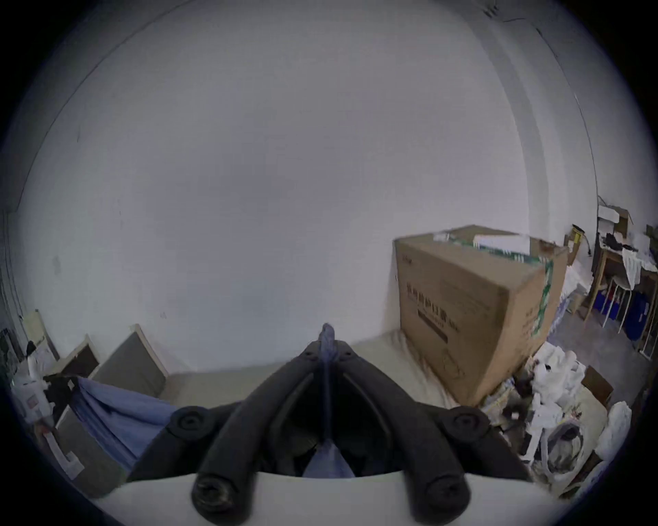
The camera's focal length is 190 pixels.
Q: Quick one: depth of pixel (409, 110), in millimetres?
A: 691 millimeters
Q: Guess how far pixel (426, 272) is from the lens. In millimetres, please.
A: 668 millimeters
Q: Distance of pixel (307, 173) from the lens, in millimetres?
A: 731 millimeters
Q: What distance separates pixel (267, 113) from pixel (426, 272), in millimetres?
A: 901 millimeters
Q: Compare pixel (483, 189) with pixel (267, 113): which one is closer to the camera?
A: pixel (267, 113)
